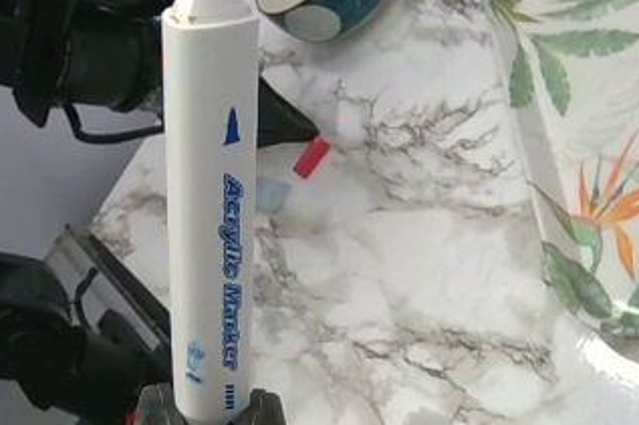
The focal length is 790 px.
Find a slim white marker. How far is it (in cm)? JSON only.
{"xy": [212, 25], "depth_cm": 9.8}
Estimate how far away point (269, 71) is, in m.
0.681
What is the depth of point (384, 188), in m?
0.509
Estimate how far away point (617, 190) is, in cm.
37.9
